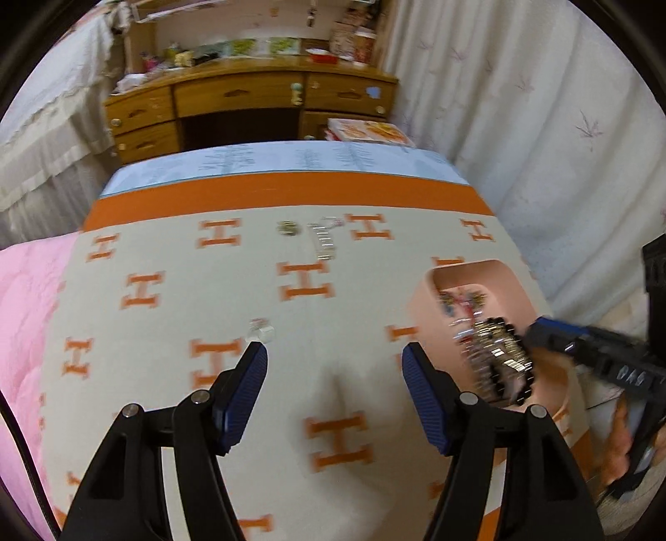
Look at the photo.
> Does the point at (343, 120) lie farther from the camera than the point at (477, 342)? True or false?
true
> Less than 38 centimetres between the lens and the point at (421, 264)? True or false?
true
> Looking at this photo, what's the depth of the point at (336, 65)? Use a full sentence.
The camera is separated from the point at (336, 65) by 73.0 centimetres.
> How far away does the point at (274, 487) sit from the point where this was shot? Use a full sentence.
The camera sees the point at (274, 487) at a depth of 14.0 centimetres.
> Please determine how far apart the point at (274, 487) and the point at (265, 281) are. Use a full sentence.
Measured point to point, the point at (274, 487) and the point at (265, 281) are 18.0 centimetres apart.
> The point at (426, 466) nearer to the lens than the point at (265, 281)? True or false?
true
